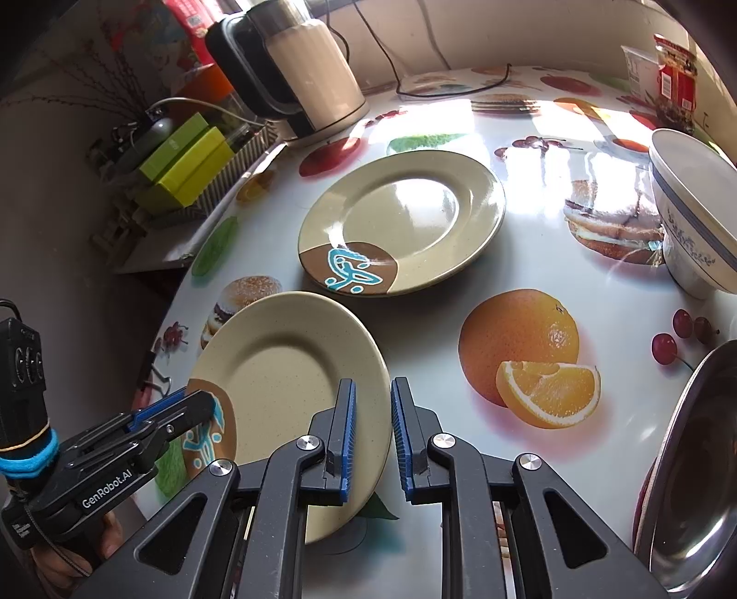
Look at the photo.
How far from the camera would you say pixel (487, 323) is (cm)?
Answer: 13.8 cm.
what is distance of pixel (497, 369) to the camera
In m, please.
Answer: 0.125 m.
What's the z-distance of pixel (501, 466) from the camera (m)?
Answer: 0.069 m.
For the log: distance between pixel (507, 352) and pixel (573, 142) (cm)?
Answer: 21.8 cm.
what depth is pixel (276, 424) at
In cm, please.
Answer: 14.2 cm.
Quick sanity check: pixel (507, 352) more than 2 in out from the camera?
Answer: Yes.
